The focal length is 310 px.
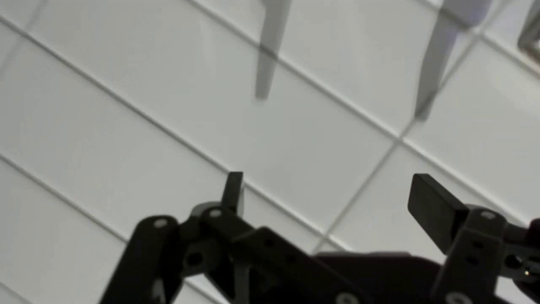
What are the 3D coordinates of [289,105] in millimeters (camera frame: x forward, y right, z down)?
(196, 12, -30)

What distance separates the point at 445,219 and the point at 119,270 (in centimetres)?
12.4

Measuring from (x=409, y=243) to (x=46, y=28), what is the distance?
0.276m

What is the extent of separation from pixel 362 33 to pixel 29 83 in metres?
0.221

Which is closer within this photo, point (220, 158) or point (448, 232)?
point (448, 232)

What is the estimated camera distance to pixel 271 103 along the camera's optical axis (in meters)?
0.197

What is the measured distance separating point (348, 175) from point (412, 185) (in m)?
0.043

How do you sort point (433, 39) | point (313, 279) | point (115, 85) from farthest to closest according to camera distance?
point (115, 85)
point (433, 39)
point (313, 279)

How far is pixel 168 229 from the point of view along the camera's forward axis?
0.339 ft

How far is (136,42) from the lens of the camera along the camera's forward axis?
0.201 m

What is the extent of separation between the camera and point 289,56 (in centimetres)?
19.3

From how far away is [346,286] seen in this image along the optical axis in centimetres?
7.3

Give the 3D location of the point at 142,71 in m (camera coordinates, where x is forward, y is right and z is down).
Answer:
(0.203, -0.084, -0.053)

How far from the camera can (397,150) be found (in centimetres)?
19.2

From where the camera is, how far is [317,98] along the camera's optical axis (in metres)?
0.194

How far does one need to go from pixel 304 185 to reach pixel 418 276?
0.115m

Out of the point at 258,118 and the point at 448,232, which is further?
the point at 258,118

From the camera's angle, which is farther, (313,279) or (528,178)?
(528,178)

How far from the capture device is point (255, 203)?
0.204 m

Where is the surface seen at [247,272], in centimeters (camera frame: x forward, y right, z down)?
(9.5, -0.7, 3.7)

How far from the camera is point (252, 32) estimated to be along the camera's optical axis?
0.636ft

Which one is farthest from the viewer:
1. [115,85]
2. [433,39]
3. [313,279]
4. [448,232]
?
[115,85]

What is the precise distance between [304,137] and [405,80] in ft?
0.230
